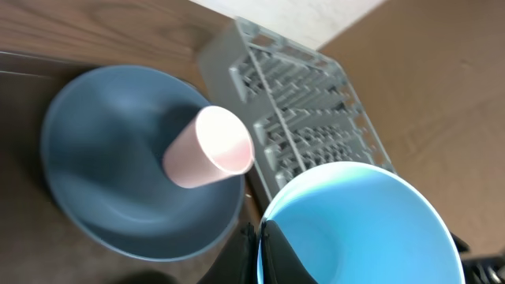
the pinkish-white cup width across = 6.7 cm
the pinkish-white cup longest visible dimension = 9.9 cm
